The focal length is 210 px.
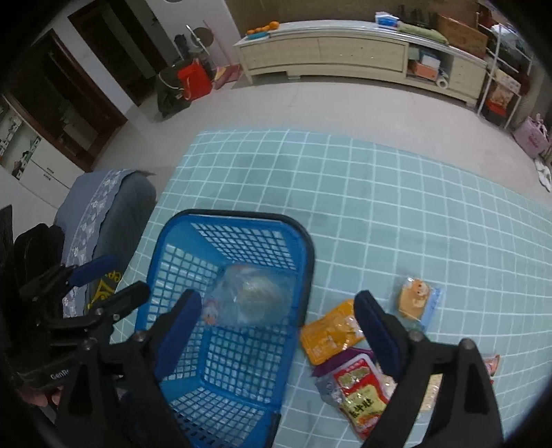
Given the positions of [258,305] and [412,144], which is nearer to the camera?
[258,305]

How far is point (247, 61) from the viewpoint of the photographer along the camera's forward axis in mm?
1090

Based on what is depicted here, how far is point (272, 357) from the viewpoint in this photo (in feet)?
0.820

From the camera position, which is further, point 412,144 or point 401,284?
point 412,144

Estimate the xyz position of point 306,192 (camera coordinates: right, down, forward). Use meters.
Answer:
(0.047, -0.067, 0.337)

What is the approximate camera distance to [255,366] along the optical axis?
0.822 feet

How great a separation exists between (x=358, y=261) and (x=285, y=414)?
0.807 feet

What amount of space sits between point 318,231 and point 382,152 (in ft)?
0.643

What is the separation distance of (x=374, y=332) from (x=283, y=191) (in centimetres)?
29.2

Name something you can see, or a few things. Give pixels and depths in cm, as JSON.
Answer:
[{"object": "small tiger pack", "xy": [416, 300], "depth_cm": 21.6}, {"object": "red pack", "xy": [362, 389], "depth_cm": 18.3}, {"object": "blue plastic basket", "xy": [242, 217], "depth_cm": 20.0}, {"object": "teal cloth", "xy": [397, 193], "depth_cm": 29.8}, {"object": "orange pack", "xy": [329, 333], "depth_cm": 24.3}]

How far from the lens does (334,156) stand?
351mm

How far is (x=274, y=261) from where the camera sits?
27.1 centimetres

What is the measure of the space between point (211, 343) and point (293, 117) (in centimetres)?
110.4

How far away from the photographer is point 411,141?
2.627 feet

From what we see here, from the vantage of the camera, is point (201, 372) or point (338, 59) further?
point (338, 59)

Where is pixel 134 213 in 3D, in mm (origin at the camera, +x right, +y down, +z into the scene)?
(-463, -66, 572)

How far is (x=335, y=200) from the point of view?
320 millimetres

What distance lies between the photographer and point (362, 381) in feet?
0.620
